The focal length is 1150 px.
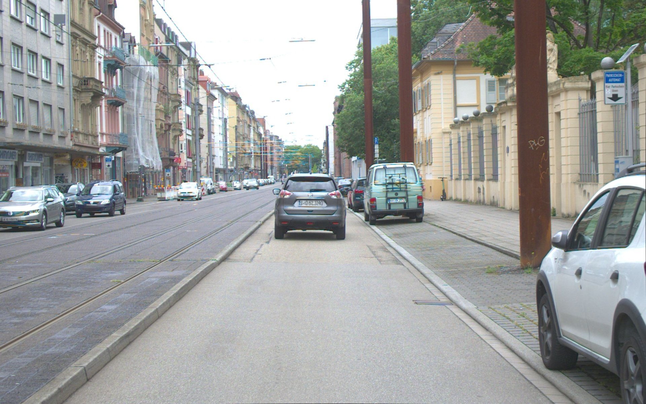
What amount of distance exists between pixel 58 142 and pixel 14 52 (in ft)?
36.0

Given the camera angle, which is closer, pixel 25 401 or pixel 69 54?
pixel 25 401

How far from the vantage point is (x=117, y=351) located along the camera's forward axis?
31.6ft

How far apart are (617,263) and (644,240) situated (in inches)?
20.9

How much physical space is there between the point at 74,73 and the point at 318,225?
52790 mm

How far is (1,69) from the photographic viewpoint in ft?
196

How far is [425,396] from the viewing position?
8282mm

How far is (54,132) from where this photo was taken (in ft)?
234

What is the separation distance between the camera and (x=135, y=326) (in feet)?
36.3

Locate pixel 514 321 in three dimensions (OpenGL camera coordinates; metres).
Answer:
(2.14, -1.35, -12.71)

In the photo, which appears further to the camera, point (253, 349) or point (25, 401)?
point (253, 349)

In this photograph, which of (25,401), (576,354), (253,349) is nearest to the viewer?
(25,401)

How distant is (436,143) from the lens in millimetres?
68617

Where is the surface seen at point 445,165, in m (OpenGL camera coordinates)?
(6.89, 1.78, -63.68)

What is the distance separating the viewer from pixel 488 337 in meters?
11.8

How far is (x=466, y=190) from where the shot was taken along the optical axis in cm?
5949

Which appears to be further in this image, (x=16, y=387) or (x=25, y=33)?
(x=25, y=33)

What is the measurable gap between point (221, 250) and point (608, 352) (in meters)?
15.5

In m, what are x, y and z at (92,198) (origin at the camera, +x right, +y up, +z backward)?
(-10.37, -0.03, -52.23)

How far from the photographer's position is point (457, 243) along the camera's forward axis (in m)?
26.1

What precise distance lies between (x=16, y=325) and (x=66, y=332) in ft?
2.93

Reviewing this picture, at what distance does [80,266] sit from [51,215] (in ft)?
63.3

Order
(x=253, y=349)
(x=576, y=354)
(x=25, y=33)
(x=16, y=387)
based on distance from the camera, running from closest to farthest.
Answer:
(x=16, y=387)
(x=576, y=354)
(x=253, y=349)
(x=25, y=33)
